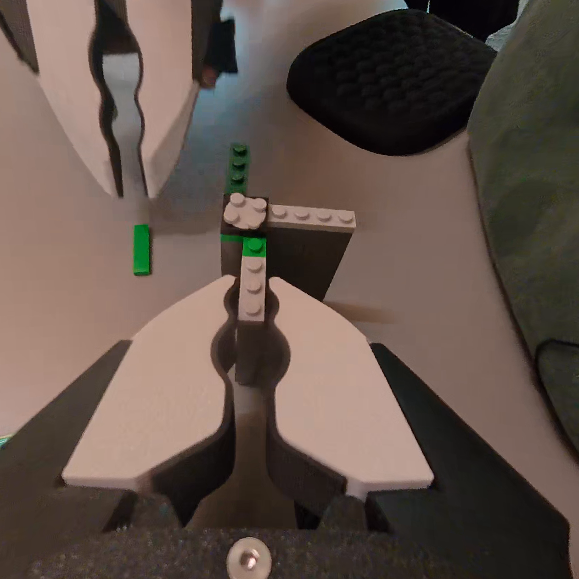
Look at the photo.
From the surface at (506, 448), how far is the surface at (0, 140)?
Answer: ~32.5 centimeters.
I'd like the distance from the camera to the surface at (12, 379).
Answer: ~14.7 centimeters.
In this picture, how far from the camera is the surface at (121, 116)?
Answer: ~24.9 centimeters.
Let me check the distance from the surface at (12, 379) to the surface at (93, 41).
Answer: ~14.7 centimeters.
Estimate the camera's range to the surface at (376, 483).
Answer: ~6.3 centimeters.
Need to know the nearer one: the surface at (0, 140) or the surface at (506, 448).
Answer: The surface at (506, 448).
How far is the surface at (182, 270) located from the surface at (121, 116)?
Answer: ~13.5 centimeters.
